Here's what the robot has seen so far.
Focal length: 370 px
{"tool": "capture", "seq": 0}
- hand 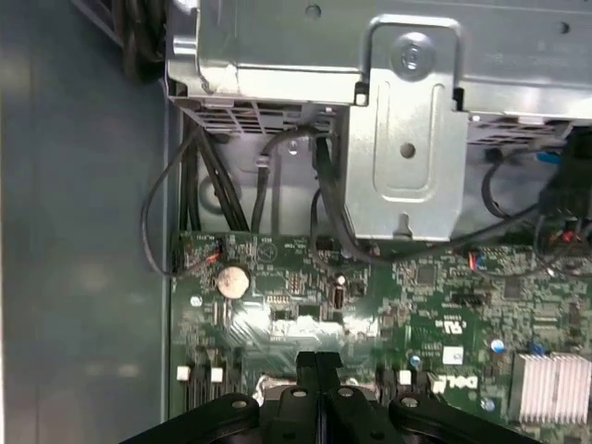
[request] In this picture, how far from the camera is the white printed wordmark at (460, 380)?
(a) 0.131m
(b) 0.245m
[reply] b
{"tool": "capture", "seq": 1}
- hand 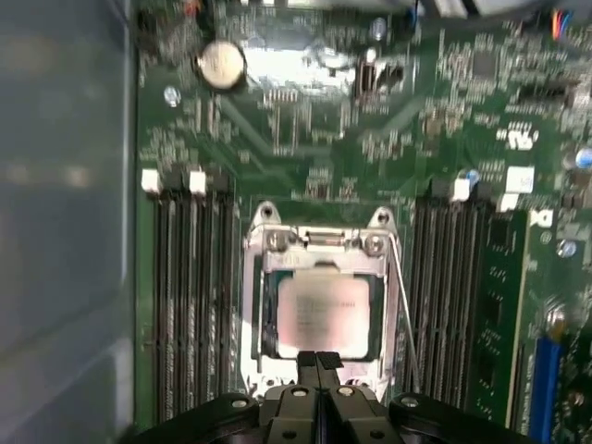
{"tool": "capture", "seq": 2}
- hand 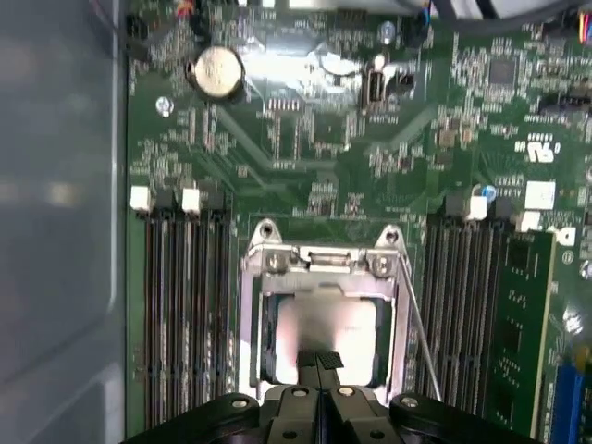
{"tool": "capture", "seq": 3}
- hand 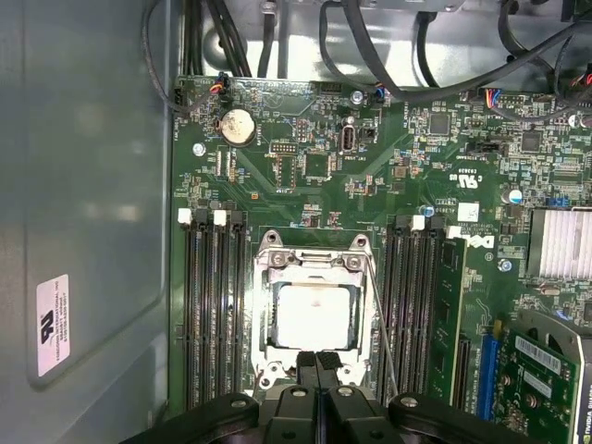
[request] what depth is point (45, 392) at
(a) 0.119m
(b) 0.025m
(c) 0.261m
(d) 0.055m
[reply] a
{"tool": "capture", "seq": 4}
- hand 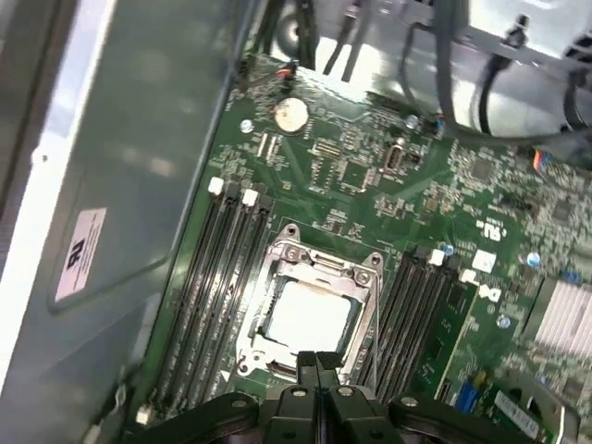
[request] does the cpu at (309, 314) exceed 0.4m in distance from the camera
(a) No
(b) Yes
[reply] a
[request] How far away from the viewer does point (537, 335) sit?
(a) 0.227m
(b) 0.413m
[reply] a
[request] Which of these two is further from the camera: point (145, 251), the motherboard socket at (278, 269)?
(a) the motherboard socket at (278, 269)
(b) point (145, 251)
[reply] a
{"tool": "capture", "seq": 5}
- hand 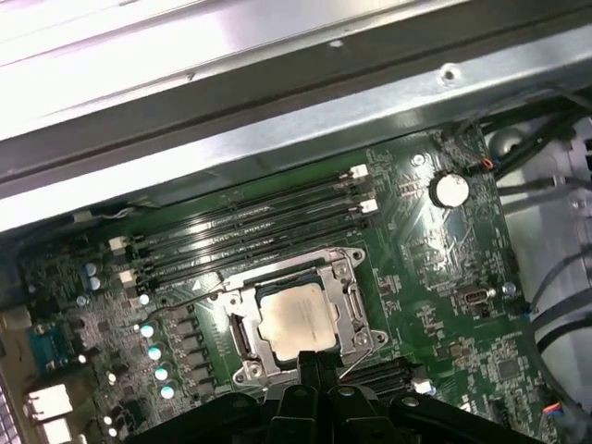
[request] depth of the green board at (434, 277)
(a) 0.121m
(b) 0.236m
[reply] b
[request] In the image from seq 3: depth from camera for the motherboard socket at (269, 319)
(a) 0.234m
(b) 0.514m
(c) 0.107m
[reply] a
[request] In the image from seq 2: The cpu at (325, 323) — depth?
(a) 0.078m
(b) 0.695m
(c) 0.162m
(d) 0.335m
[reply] c
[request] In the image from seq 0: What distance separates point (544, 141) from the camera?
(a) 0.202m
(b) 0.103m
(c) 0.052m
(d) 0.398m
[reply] a
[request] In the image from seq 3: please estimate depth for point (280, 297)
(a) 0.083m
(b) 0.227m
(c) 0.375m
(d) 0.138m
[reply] b
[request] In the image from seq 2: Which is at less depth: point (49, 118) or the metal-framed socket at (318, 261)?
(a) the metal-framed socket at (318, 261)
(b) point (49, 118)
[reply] b
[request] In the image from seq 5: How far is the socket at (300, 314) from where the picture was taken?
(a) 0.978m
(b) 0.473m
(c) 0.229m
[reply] c
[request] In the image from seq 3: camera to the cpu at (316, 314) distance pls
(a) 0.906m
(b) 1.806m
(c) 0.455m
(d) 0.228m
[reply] d
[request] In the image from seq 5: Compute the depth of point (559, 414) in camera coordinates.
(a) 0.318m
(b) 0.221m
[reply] b
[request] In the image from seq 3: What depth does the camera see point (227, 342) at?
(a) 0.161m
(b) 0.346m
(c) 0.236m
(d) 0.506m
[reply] c
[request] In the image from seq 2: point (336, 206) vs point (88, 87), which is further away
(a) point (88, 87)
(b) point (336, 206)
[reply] b
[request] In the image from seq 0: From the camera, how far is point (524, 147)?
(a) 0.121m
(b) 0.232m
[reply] b
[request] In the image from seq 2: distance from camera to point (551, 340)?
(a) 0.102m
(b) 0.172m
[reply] b
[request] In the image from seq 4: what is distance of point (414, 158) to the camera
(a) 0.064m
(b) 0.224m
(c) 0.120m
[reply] b
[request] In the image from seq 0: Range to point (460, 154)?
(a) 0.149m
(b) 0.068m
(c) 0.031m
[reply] a
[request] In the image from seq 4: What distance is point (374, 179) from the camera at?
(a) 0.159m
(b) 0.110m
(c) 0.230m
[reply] c
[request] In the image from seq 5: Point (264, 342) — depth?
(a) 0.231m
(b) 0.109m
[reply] a
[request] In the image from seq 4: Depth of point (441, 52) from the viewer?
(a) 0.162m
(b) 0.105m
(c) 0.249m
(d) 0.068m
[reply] a
